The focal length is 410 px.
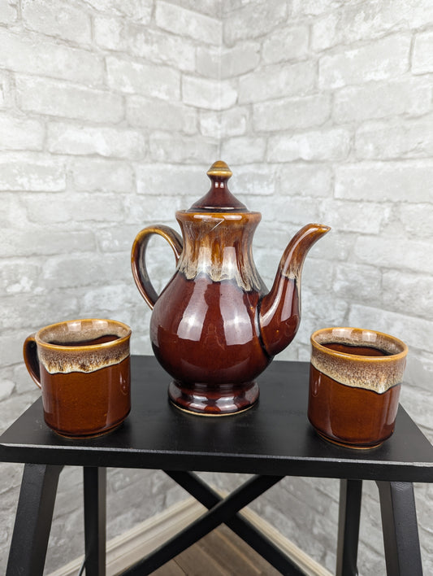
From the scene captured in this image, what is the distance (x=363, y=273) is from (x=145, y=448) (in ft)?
1.82

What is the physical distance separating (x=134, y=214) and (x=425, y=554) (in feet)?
3.09

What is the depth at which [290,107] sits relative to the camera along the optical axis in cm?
92

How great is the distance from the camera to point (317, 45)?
0.85m

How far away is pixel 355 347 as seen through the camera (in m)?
0.58

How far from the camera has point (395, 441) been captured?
0.55 m

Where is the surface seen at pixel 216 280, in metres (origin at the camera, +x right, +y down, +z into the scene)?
(0.00, -0.01, 0.56)

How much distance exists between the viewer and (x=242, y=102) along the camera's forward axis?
3.33 feet

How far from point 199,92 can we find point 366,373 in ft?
2.73

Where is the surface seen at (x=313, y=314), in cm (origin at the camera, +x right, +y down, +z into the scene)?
(23, 6, 95)

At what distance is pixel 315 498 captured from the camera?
3.32 feet

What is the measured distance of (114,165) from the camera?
91 centimetres

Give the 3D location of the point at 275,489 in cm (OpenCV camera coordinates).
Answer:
(16, 55, 111)

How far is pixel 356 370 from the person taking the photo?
1.61 feet

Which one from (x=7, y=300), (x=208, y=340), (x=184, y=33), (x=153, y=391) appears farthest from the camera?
(x=184, y=33)

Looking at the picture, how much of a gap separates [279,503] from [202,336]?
80 cm

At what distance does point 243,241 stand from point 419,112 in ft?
1.39

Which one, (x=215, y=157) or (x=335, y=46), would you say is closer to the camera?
(x=335, y=46)

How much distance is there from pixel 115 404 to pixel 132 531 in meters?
0.78

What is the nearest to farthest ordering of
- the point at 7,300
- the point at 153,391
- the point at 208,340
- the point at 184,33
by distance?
the point at 208,340
the point at 153,391
the point at 7,300
the point at 184,33

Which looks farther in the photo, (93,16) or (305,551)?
(305,551)

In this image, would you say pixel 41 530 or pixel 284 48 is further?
pixel 284 48

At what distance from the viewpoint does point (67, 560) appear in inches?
39.8
